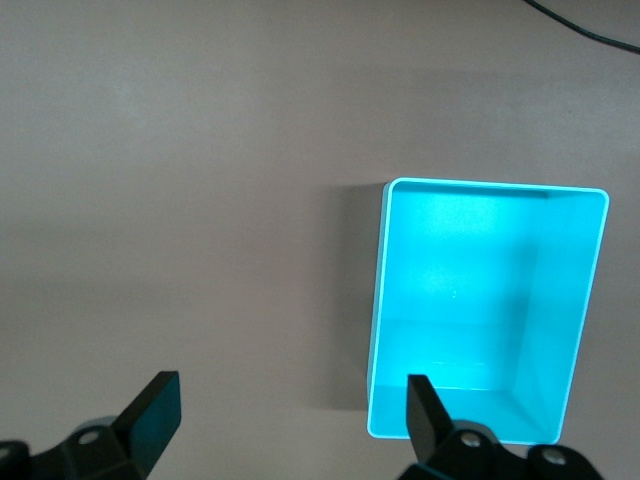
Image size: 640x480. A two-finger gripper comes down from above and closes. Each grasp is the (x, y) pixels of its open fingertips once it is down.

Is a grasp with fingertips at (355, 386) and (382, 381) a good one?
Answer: Yes

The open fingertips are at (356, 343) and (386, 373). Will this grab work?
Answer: Yes

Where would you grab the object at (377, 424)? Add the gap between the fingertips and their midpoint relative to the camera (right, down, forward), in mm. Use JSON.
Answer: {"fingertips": [[358, 375], [383, 368]], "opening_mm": 31, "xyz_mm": [59, 159, 472]}

